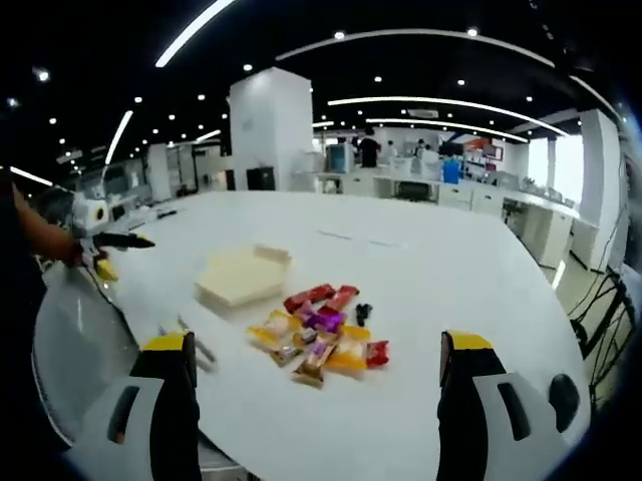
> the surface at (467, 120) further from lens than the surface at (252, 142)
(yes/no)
Yes.
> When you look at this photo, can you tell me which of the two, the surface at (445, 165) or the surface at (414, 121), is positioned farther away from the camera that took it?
surface at (414, 121)
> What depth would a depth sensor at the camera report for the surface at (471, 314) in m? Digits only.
0.29
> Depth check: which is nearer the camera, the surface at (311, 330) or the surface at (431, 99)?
surface at (311, 330)
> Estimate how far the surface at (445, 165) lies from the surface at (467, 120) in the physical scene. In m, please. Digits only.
4.87
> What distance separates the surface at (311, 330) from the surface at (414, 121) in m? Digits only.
7.12
